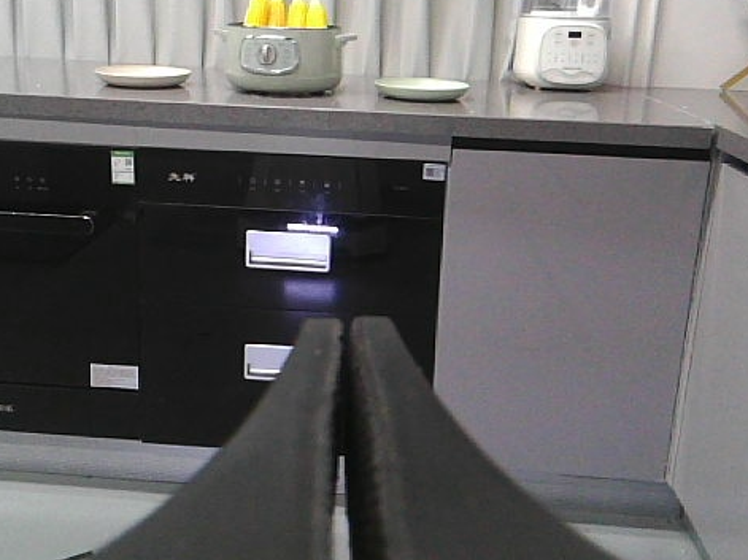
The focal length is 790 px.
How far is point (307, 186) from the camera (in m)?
1.492
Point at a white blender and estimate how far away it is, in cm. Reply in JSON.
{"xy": [564, 10], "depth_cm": 183.6}
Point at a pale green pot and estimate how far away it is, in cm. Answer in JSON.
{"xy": [281, 59], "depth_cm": 152.9}
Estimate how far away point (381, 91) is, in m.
1.610
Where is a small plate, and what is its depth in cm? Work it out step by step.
Pixel: (143, 75)
Opposite edges: (99, 77), (189, 77)
Size in the image = 189 − 99 = 90 px
Actual size ≈ 19.5 cm
Distance = focal length × actual size / size in the image = 790 × 19.5 / 90 = 171.2 cm
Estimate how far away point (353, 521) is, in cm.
10.9
